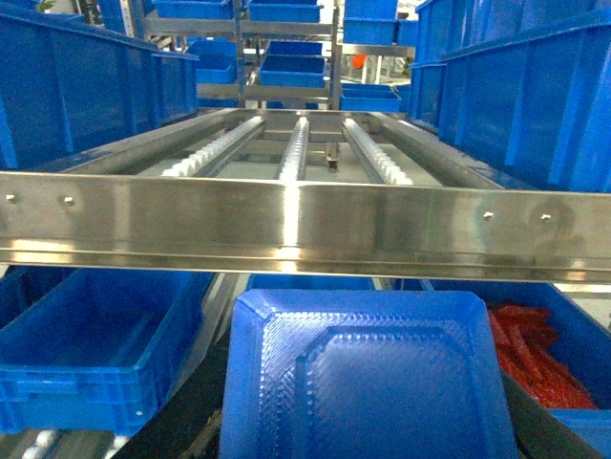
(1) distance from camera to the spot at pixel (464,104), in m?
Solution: About 0.654 m
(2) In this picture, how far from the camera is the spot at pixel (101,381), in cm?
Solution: About 67.0 cm
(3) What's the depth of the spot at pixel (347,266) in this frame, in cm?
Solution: About 40.0 cm
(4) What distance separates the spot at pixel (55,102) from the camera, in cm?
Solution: About 47.1 cm
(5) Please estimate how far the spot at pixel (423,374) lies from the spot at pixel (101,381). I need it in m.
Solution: About 0.752 m
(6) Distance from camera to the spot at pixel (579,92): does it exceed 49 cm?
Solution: No
